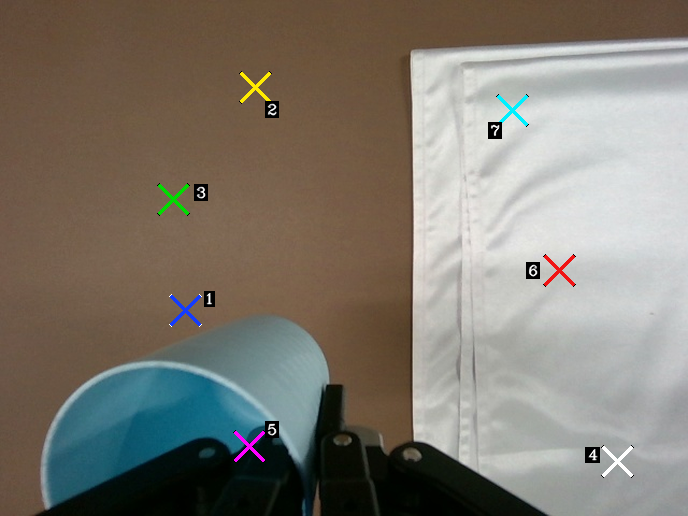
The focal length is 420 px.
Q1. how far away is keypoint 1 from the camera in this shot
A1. Around 15.3 in.

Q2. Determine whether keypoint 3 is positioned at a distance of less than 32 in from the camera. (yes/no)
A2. Yes.

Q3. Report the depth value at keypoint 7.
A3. Around 14.7 in.

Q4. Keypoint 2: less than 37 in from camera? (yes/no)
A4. Yes.

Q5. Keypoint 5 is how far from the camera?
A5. Around 4.8 in.

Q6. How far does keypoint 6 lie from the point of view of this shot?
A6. Around 14.8 in.

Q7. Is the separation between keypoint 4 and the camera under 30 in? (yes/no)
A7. Yes.

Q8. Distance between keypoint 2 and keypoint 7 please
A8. Around 9.2 in.

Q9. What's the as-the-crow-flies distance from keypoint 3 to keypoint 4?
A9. Around 18.7 in.

